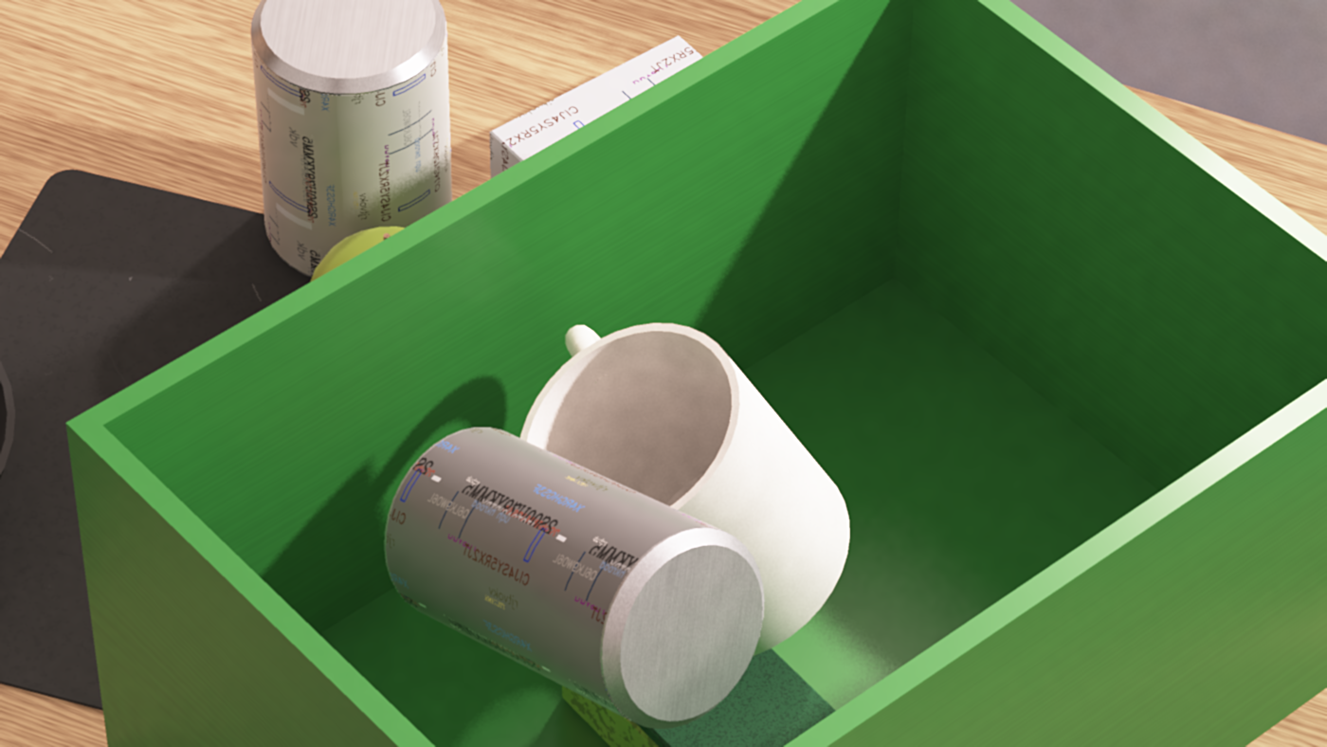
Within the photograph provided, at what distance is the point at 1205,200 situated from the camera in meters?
1.52

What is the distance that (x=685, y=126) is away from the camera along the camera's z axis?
155.3cm

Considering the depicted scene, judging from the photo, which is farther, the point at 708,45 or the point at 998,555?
the point at 708,45

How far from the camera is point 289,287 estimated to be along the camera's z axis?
1.71m

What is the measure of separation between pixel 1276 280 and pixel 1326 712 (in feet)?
0.54

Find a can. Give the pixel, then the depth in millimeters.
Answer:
(575, 576), 1357 millimeters

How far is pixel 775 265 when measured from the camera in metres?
1.65

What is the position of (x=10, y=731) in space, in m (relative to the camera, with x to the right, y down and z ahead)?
(-0.232, 0.127, 1.554)

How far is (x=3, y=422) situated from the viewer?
1605 millimetres

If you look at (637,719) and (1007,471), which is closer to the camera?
(637,719)

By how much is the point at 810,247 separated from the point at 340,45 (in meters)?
0.19

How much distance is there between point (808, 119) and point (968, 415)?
13.8cm

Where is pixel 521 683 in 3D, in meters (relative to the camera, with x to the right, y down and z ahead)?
(-0.051, 0.112, 1.568)

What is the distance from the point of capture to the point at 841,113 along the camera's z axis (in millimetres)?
1617

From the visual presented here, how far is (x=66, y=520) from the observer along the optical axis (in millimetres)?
1620

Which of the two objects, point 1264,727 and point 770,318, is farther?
point 770,318

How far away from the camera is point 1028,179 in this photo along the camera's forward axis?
5.260ft

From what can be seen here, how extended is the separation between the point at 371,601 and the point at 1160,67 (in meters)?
0.57
